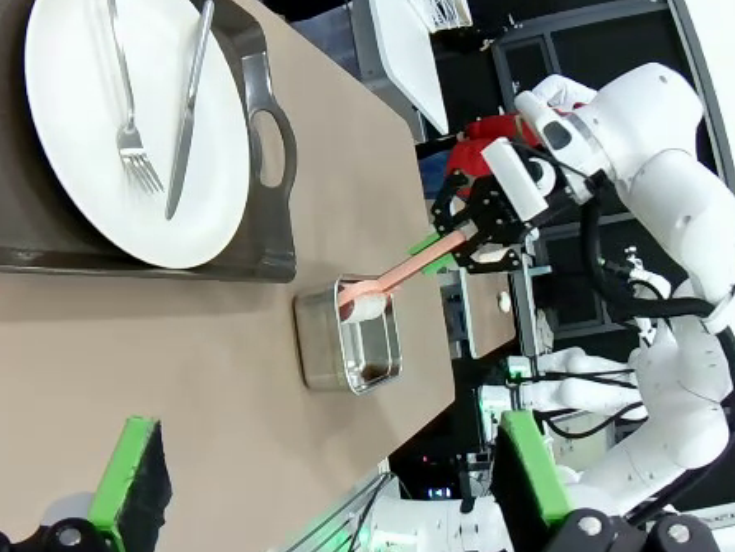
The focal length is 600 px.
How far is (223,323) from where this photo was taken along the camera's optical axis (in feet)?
1.656

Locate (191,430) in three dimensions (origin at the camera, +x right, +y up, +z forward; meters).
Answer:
(-0.134, -0.121, 0.439)

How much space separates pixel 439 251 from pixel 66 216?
0.391 meters

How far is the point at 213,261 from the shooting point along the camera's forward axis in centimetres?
49.5

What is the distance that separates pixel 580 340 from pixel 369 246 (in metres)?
4.340

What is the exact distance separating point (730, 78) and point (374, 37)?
4.009 meters

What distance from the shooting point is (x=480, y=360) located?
2237 mm

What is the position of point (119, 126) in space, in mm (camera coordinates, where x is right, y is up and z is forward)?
(-175, 107, 391)

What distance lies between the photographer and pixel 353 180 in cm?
86.9

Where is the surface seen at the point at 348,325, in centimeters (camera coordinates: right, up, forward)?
(-2.2, -6.0, 72.1)

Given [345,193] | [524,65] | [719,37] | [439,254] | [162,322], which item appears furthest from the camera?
[524,65]

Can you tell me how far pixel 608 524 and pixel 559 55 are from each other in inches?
211.84

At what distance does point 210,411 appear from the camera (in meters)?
0.466

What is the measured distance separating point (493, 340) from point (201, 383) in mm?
2134

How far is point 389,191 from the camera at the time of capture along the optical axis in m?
1.027

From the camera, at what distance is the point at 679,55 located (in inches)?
172.92

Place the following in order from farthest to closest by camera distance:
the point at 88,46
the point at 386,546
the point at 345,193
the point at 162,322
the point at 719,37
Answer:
the point at 719,37, the point at 386,546, the point at 345,193, the point at 162,322, the point at 88,46

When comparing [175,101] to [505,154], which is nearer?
[175,101]

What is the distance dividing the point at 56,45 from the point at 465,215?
1.420 feet

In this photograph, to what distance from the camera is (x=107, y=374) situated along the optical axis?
367 millimetres

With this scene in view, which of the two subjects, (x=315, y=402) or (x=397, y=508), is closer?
(x=315, y=402)

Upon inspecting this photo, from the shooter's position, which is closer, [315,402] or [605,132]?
[605,132]

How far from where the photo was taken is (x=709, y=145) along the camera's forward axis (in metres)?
4.349
